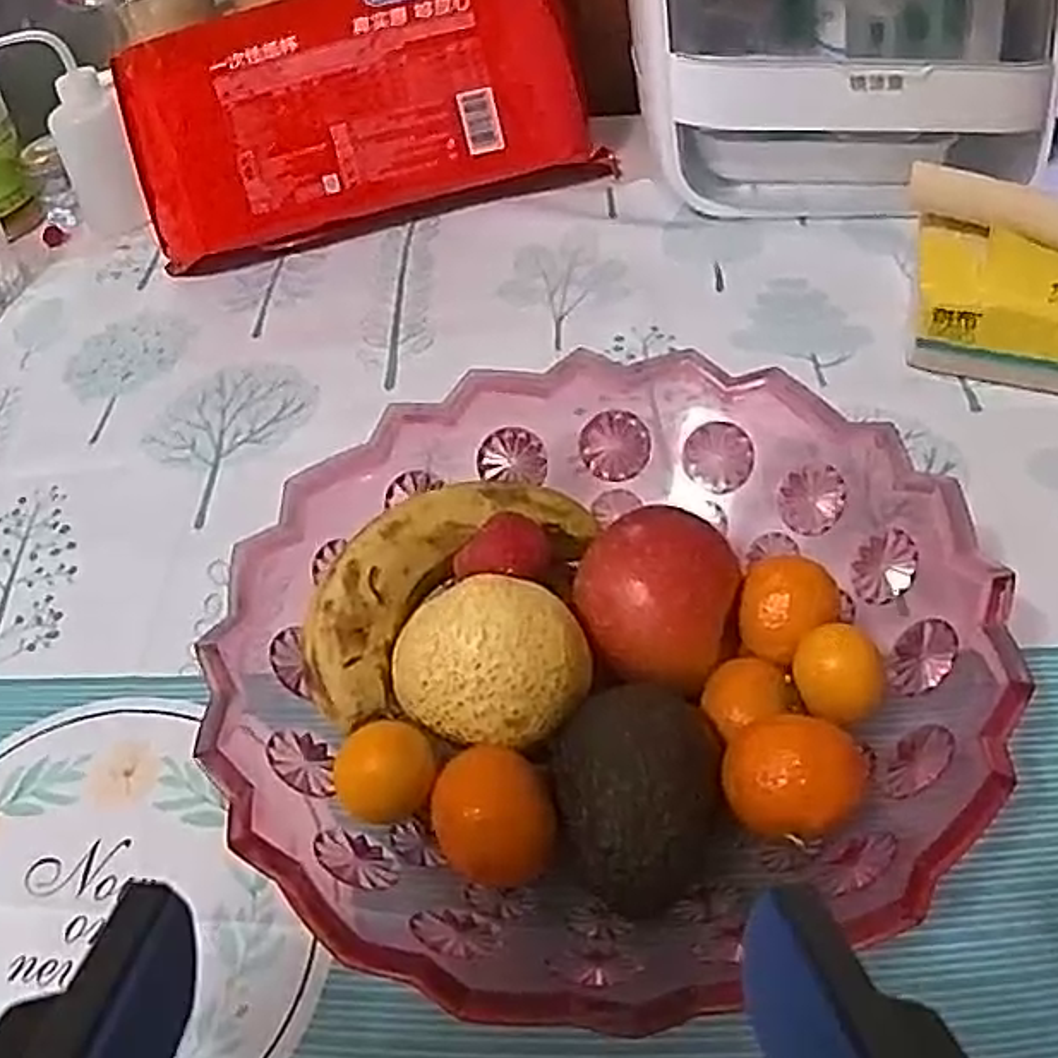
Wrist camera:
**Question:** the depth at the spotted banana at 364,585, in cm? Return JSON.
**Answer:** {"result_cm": 36.8}

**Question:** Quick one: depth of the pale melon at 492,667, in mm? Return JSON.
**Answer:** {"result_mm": 331}

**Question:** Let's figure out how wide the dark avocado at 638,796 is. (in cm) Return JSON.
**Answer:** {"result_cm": 5.1}

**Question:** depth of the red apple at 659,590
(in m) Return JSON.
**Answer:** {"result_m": 0.349}

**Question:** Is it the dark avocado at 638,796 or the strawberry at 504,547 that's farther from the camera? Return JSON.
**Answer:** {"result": "strawberry"}

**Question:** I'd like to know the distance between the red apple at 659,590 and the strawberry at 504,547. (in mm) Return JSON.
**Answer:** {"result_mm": 57}

